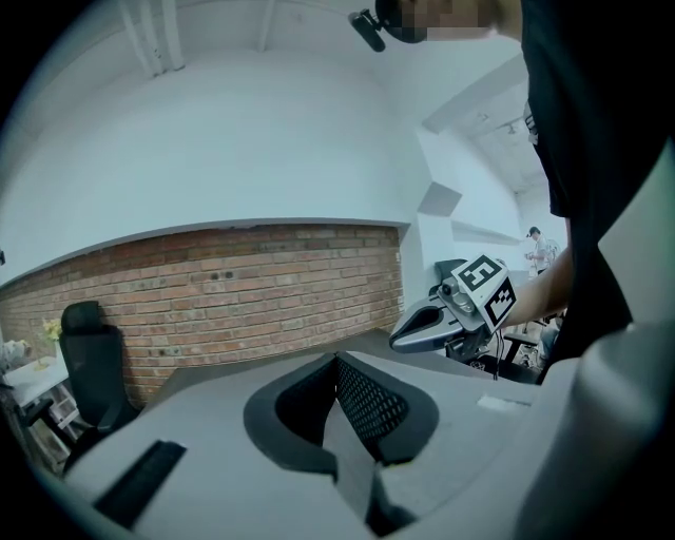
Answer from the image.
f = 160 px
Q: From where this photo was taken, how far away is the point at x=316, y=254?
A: 86.3cm
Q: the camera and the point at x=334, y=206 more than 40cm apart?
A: yes
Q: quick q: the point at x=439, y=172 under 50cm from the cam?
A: no
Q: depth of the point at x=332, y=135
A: 76.7cm
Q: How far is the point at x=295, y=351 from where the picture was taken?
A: 78.6cm
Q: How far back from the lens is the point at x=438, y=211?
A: 98.6cm
